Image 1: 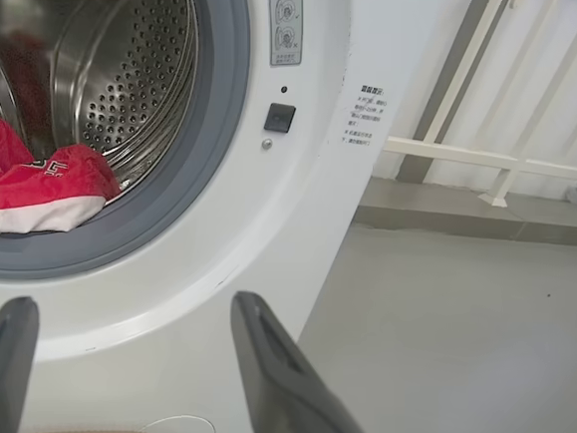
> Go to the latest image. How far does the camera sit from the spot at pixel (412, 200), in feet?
5.7 feet.
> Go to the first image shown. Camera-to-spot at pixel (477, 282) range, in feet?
4.9 feet.
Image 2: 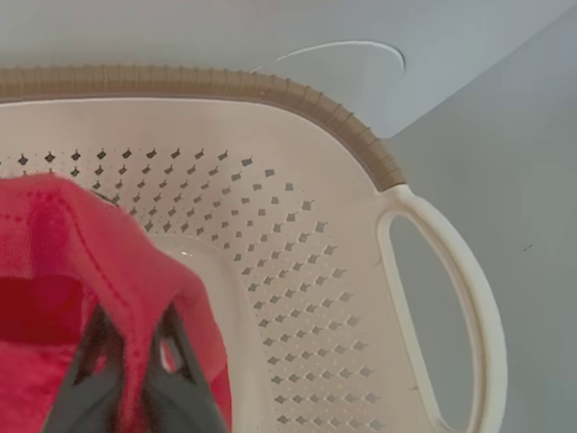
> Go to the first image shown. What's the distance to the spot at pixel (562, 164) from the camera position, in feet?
Roughly 6.5 feet.
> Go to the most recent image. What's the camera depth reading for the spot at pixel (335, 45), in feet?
Somewhere near 1.0 feet.
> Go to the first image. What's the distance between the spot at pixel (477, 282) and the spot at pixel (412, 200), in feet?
Close to 1.2 feet.
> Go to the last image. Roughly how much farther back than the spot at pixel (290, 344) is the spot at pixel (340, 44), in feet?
About 0.2 feet.
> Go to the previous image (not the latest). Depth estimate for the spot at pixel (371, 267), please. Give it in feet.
4.5 feet.
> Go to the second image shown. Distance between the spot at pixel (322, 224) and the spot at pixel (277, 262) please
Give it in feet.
I'd say 0.1 feet.
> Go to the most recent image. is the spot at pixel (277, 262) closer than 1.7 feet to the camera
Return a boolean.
true
